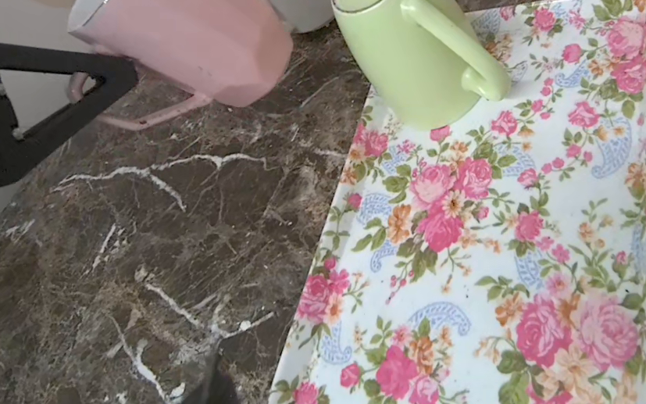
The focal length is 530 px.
Input: Distance of the surface at (278, 395) from camera < 20 centimetres? Answer yes or no.
Output: no
Input: Find the distance between the surface at (430, 323) and the camera.
Output: Looks like 31.4 centimetres.
Input: Depth comparison between the surface at (615, 97) and the surface at (262, 64): which is farther?
Output: My answer is the surface at (262, 64).
Input: Which has the larger distance to the camera, the surface at (257, 87) or the surface at (201, 345)?
Output: The farther one is the surface at (201, 345).
Input: Guess how far the surface at (453, 219) is from the lens.
Output: Looks like 33.0 centimetres.
